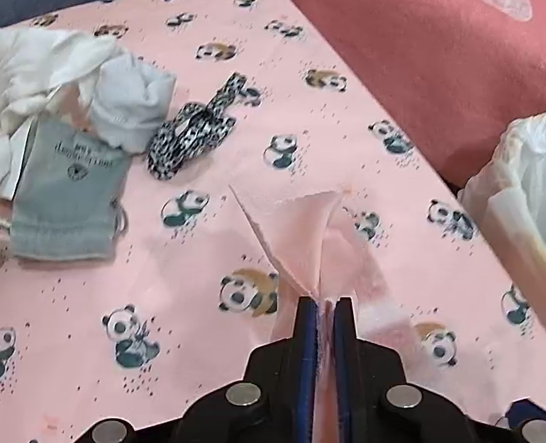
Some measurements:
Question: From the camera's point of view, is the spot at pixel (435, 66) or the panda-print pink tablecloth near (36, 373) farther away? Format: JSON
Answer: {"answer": "spot at pixel (435, 66)"}

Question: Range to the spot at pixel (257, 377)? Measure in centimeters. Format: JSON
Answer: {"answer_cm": 9.1}

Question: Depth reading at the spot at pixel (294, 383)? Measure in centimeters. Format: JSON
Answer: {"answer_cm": 8.6}

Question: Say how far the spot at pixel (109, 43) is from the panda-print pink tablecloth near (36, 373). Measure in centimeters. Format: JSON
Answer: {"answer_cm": 20.2}

